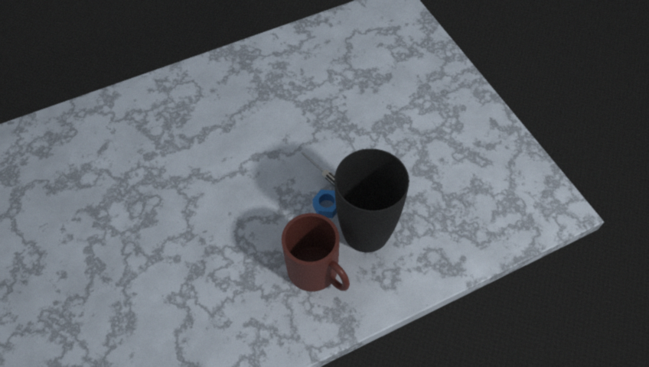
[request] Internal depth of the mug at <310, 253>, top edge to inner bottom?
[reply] ~9.4 cm
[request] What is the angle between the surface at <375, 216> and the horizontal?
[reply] ~89°
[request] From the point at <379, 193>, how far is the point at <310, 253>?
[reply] ~13.7 cm
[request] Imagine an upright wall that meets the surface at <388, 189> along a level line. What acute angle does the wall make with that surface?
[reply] ~5°
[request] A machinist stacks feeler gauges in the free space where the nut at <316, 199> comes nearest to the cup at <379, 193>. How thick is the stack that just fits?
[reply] ~1.6 cm
